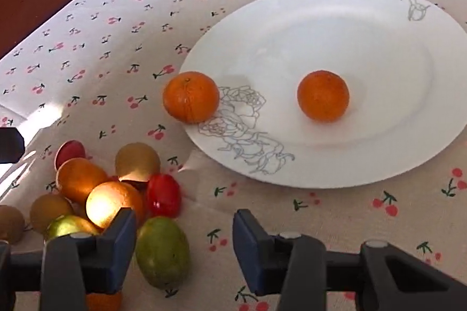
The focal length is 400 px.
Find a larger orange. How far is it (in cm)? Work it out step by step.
Pixel: (190, 97)
Edge pixels: (166, 84), (217, 110)
Size in the image = √((217 − 166)² + (110 − 84)²) = 57 px
Physical size ≈ 3.5 cm
Distance = focal length × physical size ÷ size in the image = 400 × 3.5 ÷ 57 = 24.6 cm
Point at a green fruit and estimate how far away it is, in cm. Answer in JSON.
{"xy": [163, 250], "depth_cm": 17.8}
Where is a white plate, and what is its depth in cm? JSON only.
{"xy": [421, 64], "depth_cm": 22.3}
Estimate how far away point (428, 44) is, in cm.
22.8
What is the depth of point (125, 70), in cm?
33.1
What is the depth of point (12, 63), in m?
0.41
